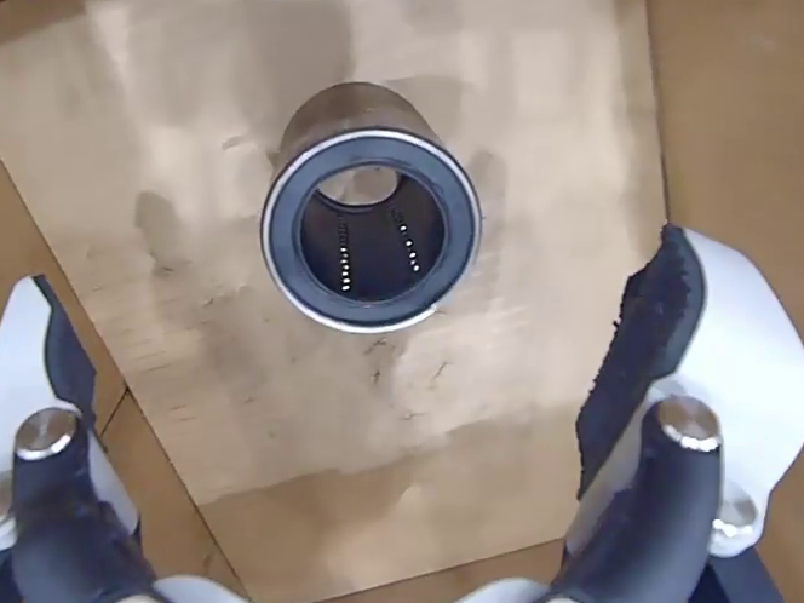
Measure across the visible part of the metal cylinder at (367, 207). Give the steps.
Physical size ≈ 4.9 cm
Opposite edges: (274, 282), (444, 147)
Apparent size = √((444 − 274)² + (282 − 147)²) = 217 px
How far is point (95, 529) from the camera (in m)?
0.071
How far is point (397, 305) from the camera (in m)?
0.140
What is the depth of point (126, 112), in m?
0.185
